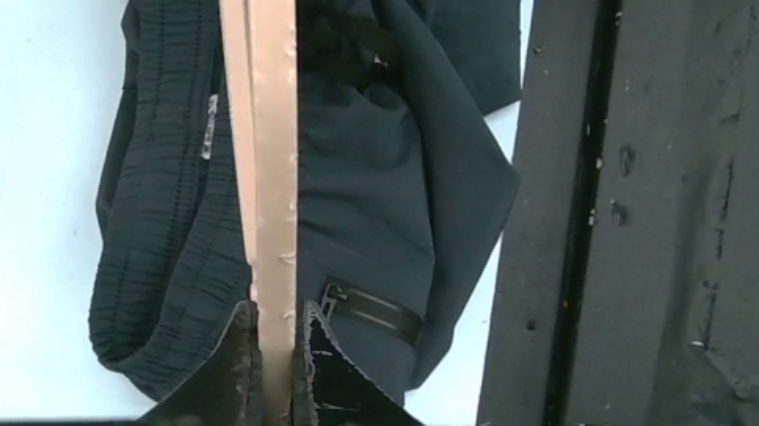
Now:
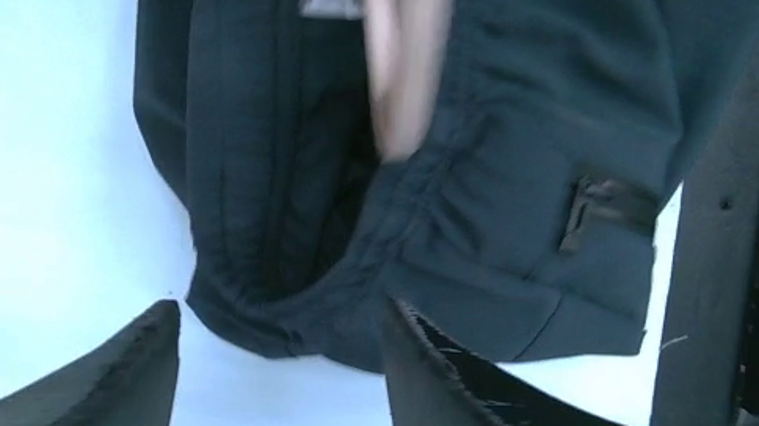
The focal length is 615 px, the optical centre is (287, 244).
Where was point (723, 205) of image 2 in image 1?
[529, 327]
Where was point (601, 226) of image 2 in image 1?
[403, 326]
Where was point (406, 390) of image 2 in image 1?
on the gripper
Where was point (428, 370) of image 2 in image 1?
on the gripper
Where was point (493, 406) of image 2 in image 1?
on the gripper
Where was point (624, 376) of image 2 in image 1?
out of view
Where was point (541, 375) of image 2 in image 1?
out of view
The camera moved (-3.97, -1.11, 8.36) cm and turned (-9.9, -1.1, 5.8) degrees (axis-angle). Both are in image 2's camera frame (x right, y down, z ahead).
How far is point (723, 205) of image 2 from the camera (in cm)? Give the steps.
In image 1: (529, 327)
Lens distortion: small
With the camera's turn undone = (529, 327) rotated by (9.9, 1.1, -5.8) degrees = (543, 195)
Disparity in x = 543 − 723 = -180 px
Pixels from centre = 543 − 287 = 256 px
Depth = (focal length × move right − pixels from centre × move ahead) / disparity = (615 × (-3.97) − 256 × 8.36) / (-180) = (-2441.55 − 2140.16) / (-180) = -4581.71 / (-180) = 25.5 cm
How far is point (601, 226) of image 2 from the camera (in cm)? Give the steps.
In image 1: (403, 326)
Lens distortion: small
With the camera's turn undone = (403, 326) rotated by (9.9, 1.1, -5.8) degrees = (417, 207)
Disparity in x = 417 − 601 = -184 px
Pixels from centre = 417 − 287 = 130 px
Depth = (focal length × move right − pixels from centre × move ahead) / disparity = (615 × (-3.97) − 130 × 8.36) / (-184) = (-2441.55 − 1086.8) / (-184) = -3528.35 / (-184) = 19.2 cm
